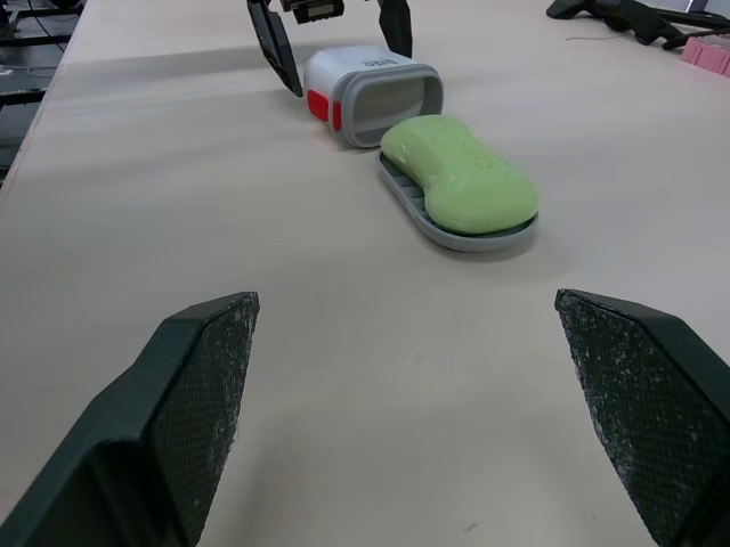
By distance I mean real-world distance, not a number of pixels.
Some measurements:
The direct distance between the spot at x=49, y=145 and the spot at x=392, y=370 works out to 10.3 in.
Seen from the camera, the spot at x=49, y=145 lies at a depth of 10.5 in.
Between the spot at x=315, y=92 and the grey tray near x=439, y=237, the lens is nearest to the grey tray near x=439, y=237.
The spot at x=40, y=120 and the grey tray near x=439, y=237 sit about 11.3 in from each other.
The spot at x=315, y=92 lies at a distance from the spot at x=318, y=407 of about 7.9 in.
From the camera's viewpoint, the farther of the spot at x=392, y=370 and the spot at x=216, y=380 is the spot at x=392, y=370.
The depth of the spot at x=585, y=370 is 3.6 in.
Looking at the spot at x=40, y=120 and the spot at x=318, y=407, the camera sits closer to the spot at x=318, y=407.
